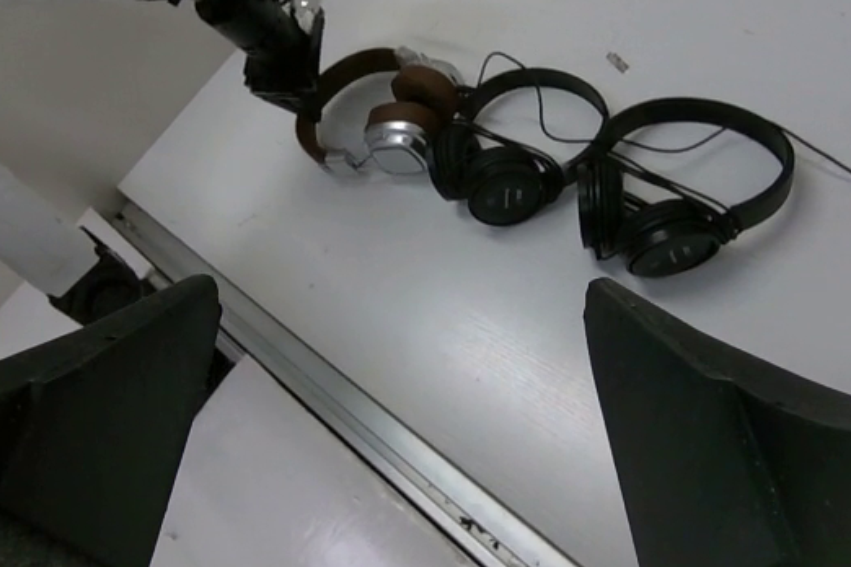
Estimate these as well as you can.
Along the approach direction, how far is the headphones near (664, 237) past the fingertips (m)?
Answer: Still 0.183 m.
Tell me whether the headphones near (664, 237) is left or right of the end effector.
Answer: The headphones near (664, 237)? right.
